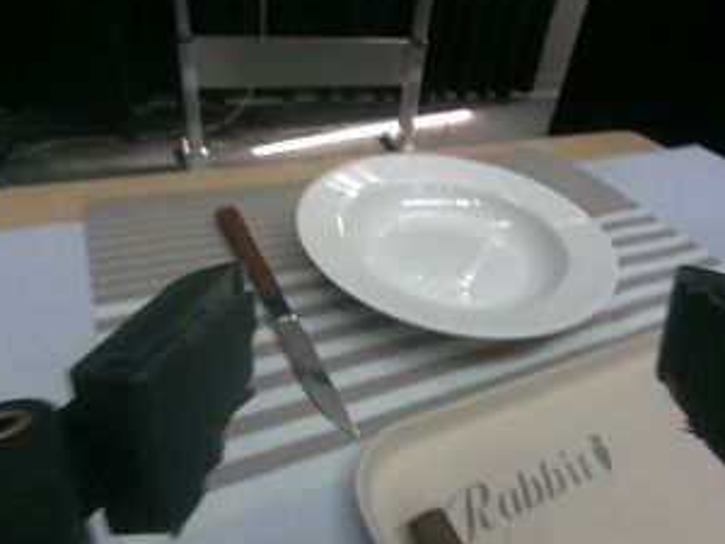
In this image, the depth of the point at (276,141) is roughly one thousand nine hundred thirty-six millimetres.
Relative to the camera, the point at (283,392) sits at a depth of two hundred seventy millimetres.
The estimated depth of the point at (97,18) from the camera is one thousand four hundred thirteen millimetres.
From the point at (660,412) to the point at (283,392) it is two hundred four millimetres.
